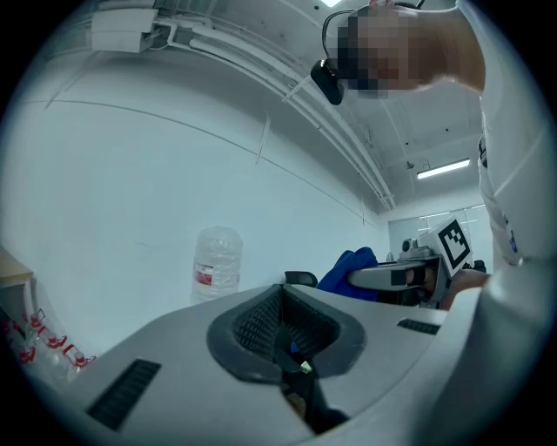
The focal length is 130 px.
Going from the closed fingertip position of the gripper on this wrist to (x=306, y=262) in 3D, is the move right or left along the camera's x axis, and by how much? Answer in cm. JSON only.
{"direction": "right", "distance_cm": 26.8}

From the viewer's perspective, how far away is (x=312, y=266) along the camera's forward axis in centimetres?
133.9

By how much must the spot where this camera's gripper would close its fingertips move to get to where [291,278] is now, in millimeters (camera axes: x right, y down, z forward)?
(89, 406, 880)

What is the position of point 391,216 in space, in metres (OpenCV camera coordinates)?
(3.024, -0.114, 2.936)

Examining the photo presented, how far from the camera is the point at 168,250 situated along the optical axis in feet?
2.095

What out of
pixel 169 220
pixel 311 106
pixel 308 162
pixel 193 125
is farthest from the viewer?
pixel 308 162

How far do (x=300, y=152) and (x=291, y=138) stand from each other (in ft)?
0.689

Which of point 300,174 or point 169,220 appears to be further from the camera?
point 300,174

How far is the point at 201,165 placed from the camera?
82.9 centimetres

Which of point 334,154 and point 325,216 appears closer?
point 325,216

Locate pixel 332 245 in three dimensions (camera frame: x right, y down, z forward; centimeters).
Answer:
(67.5, 31.8, 161.5)

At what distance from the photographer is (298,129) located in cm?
159.1

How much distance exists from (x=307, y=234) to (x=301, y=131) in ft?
4.676

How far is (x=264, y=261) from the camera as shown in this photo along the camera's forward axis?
101.6cm

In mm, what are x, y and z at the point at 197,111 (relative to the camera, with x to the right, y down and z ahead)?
(-713, -939, 823)

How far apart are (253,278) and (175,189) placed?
834 millimetres

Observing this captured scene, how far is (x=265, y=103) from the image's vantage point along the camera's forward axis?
1307 millimetres

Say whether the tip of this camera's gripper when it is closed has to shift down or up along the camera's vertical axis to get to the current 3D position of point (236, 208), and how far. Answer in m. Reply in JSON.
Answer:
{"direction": "up", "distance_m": 0.143}

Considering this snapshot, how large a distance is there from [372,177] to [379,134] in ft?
3.283

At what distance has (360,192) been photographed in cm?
263.5

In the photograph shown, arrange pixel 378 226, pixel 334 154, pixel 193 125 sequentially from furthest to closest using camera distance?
pixel 378 226 > pixel 334 154 > pixel 193 125

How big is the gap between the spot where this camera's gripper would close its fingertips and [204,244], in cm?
61.0

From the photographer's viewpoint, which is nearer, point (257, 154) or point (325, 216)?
point (257, 154)

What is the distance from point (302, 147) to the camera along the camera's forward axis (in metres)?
1.567

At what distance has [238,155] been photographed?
1.022 m

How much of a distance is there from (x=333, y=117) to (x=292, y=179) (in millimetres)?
845

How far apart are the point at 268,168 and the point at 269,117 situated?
2.389 feet
